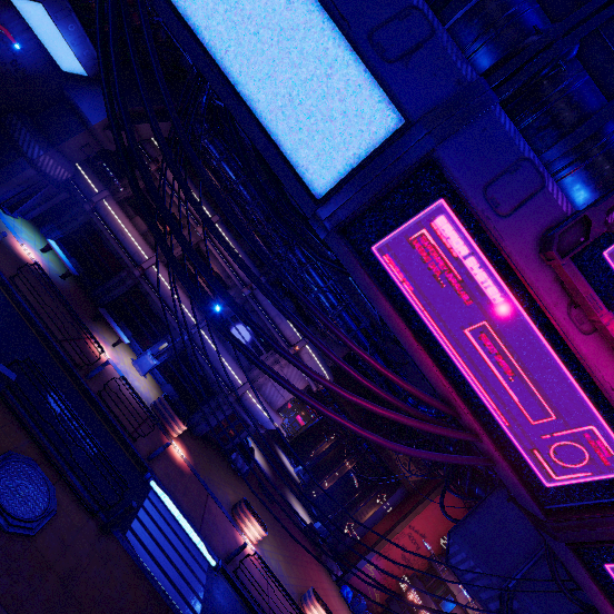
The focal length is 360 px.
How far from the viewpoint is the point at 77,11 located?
15.5 metres

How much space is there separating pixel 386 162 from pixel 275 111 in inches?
61.0

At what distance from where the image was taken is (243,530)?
774 inches

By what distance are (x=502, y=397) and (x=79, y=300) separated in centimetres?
2171

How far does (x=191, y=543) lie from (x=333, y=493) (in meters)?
29.7

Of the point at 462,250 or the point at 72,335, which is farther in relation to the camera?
the point at 72,335

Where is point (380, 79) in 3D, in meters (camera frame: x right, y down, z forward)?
(0.76, -2.35, 3.58)

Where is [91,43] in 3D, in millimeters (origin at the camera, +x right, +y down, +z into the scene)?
(-10529, -12878, 16501)

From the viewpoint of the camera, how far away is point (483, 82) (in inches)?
146

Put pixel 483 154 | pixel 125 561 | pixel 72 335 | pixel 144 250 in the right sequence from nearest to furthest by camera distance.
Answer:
pixel 483 154 < pixel 125 561 < pixel 72 335 < pixel 144 250

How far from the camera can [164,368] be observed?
75.1ft

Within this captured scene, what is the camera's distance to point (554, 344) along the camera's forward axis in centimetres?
397

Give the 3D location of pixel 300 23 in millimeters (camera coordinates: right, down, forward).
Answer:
(-70, -3095, 3734)

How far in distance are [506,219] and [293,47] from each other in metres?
3.01

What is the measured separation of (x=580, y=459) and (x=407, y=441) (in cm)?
2111

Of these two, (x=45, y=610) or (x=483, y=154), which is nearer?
(x=483, y=154)

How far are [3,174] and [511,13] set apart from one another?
21936 mm

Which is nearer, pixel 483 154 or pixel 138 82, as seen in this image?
pixel 483 154

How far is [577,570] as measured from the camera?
16.4 ft

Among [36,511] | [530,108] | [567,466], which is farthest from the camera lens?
[36,511]

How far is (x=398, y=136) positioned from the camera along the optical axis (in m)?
3.73

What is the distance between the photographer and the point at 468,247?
3.94 metres

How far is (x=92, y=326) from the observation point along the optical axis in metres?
19.2
